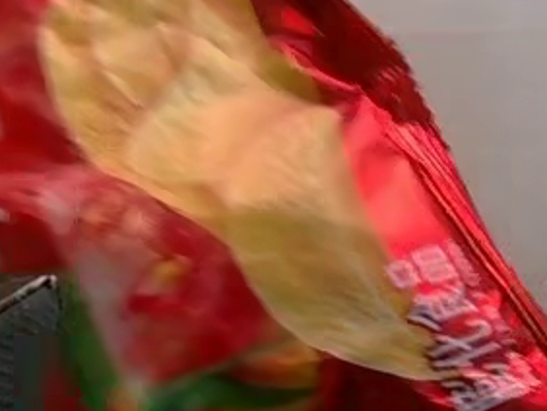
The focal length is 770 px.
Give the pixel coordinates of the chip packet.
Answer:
(165,301)

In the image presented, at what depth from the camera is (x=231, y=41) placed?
0.475ft

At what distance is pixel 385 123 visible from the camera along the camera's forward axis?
133mm

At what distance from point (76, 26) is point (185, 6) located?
21 mm

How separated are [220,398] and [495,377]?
0.040 m

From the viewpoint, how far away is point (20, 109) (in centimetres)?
14.0

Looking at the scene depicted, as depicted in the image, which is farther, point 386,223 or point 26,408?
point 386,223

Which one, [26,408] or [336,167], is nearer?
[26,408]

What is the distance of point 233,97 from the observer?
13.8cm

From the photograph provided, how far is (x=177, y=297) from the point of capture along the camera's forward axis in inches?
4.73

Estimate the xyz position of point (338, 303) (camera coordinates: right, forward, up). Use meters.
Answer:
(0.010, 0.114, -0.015)

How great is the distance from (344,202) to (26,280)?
52 millimetres

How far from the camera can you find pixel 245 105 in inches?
5.40

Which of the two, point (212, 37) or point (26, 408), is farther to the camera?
point (212, 37)

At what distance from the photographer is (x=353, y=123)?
0.434ft

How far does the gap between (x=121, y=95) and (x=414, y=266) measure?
61 mm

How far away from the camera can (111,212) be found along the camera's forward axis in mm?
127

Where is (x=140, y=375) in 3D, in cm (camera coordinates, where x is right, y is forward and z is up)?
(-2.1, 11.7, -2.6)
